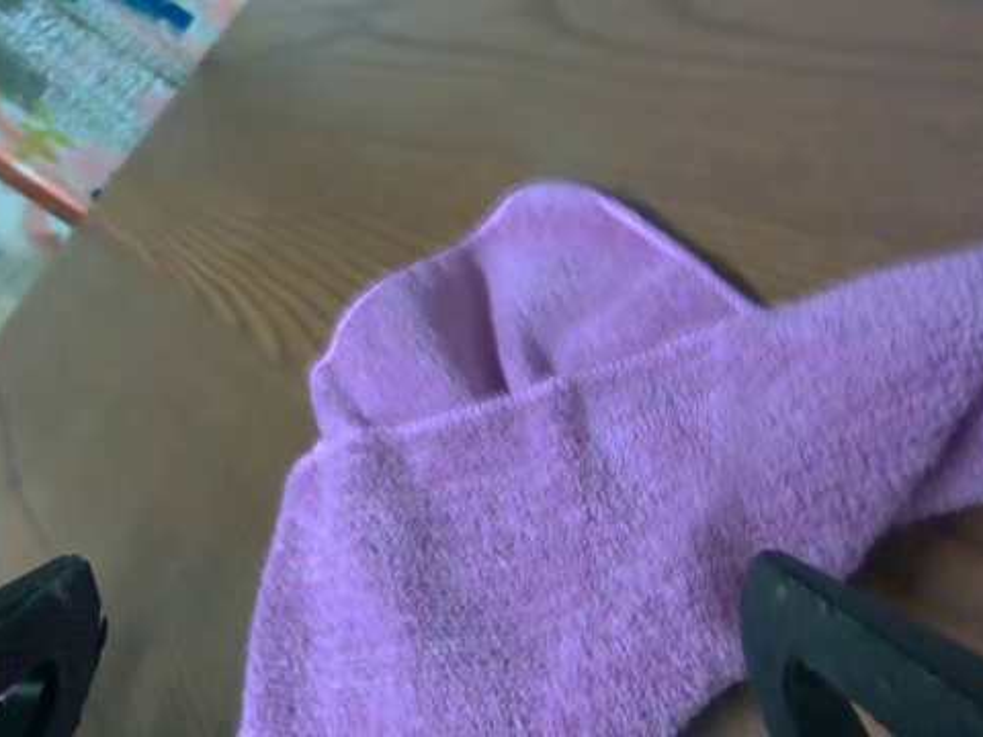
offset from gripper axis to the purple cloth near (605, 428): right 6.3 cm; down 3.7 cm
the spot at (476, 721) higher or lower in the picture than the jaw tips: lower
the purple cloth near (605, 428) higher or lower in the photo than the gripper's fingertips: higher
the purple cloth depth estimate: 21.5 cm
